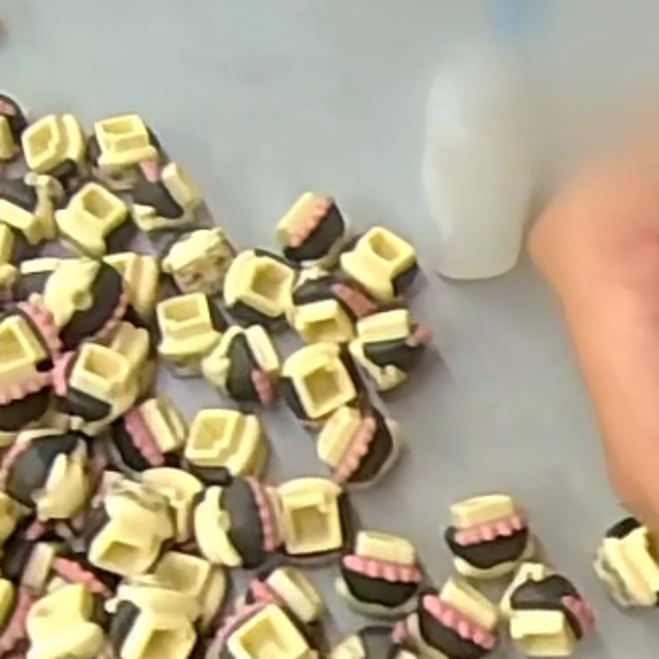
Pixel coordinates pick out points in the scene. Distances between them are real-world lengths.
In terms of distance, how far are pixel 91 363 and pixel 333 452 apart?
0.170ft

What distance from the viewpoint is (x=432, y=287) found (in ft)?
0.84

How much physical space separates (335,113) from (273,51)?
0.078 ft

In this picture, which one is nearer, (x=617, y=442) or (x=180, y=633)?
(x=617, y=442)

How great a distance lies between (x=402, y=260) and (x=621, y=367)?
8.1 centimetres

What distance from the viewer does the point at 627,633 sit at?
23.0 cm

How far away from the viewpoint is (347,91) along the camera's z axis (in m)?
0.28

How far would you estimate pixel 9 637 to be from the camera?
0.685 ft

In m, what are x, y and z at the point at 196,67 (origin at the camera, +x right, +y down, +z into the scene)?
(-0.034, -0.066, 0.280)

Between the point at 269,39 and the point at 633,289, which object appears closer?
the point at 633,289

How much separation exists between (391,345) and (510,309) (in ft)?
0.11

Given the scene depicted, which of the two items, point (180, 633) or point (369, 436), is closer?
point (180, 633)

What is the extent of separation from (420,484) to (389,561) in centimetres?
2.4

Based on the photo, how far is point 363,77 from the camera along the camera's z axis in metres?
0.28

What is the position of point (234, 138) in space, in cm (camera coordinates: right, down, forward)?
(-2.3, -4.7, 27.4)

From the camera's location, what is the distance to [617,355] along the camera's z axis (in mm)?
175

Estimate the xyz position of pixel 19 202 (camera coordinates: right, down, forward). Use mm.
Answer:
(-70, -29, 250)

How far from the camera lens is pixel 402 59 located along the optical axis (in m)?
0.29

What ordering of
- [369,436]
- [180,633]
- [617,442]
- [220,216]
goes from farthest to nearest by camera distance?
[220,216]
[369,436]
[180,633]
[617,442]

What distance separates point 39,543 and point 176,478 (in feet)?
0.10

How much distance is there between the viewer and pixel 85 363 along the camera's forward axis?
22.7 centimetres

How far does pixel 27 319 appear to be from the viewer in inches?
9.13

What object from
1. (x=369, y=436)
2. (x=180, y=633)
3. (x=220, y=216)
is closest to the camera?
(x=180, y=633)
